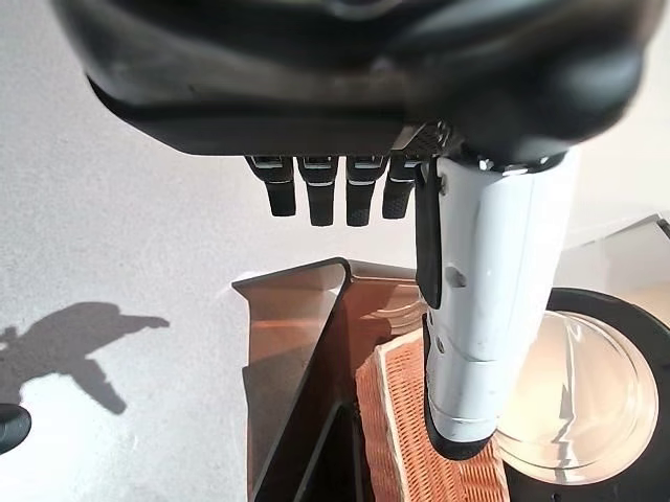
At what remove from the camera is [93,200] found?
1.668 feet

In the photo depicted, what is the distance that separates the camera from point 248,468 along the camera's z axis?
1.807 feet

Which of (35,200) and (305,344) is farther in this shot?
(305,344)

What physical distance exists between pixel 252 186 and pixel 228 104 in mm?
684

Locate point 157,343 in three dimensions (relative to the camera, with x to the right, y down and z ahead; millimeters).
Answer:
(-283, 148, 511)

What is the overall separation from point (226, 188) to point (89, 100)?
0.817 feet

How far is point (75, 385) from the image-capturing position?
1.422ft

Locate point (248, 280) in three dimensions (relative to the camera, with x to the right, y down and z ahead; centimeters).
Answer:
(-18.2, 6.6, 63.9)

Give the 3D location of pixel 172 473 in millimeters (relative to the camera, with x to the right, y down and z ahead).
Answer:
(-246, 323, 479)

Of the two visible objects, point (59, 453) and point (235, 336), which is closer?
point (59, 453)

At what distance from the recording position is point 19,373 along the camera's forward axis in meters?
0.400

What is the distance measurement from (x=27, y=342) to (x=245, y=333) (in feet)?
0.960

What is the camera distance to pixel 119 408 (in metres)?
0.458

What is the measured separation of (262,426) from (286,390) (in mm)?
72

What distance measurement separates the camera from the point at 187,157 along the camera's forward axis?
0.633 meters

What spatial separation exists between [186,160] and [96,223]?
193 millimetres

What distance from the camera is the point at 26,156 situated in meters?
0.467

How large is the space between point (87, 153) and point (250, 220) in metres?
0.280

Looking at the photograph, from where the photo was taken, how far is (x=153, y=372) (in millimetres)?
497

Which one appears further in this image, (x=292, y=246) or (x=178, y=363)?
(x=292, y=246)

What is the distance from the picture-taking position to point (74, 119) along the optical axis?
52.1 centimetres
